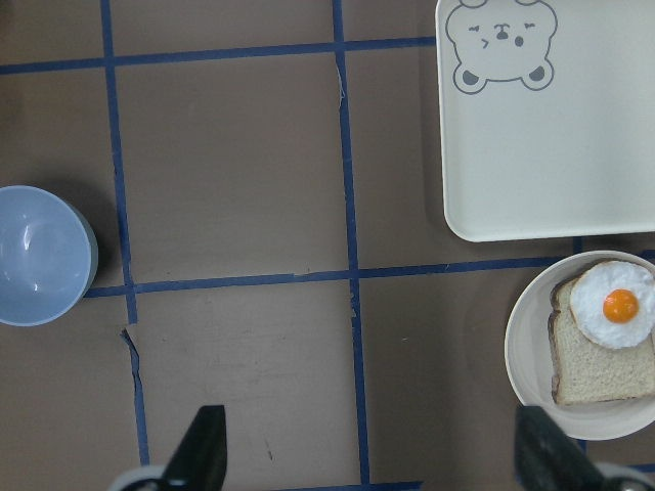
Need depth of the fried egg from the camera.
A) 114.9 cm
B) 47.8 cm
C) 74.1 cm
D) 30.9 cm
B) 47.8 cm
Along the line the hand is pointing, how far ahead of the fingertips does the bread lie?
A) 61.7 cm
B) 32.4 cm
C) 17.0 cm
B) 32.4 cm
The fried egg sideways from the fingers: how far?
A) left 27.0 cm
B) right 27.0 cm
B) right 27.0 cm
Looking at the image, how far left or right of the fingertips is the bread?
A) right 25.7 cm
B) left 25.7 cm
A) right 25.7 cm
